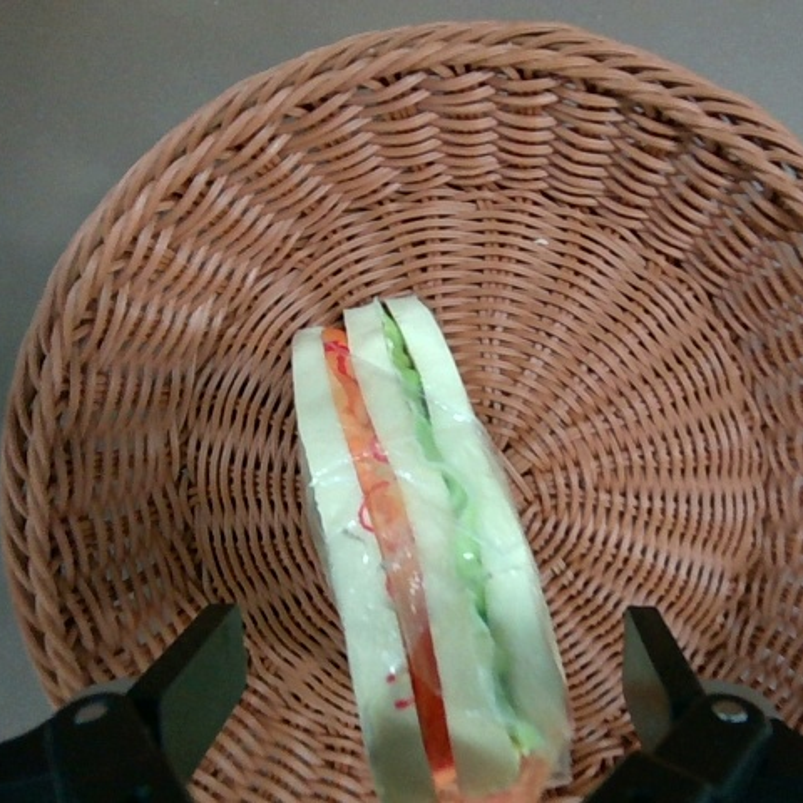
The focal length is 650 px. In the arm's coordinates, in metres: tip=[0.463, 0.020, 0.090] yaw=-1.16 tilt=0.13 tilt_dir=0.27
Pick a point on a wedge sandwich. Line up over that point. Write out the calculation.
Wedge sandwich: at (425, 569)
Where the gripper would land: (438, 618)
Offset right in the image ≈ -0.002 m
Offset up in the image ≈ 0.016 m
Image right, in the arm's axes = (cos(yaw), sin(yaw)) = (cos(-1.16), sin(-1.16)) = (0.399, -0.917)
Image up, in the arm's axes = (-sin(yaw), cos(yaw)) = (0.917, 0.399)
Move = offset right × image right + offset up × image up = -0.002 × (0.399, -0.917) + 0.016 × (0.917, 0.399) = (0.014, 0.008) m
Goal = tip + move = (0.463, 0.020) + (0.014, 0.008) = (0.477, 0.028) m
Length of the move = √(0.014² + 0.008²) = 0.016 m
Lined up to begin with (within 0.02 m)? 0.016 < 0.02, so yes
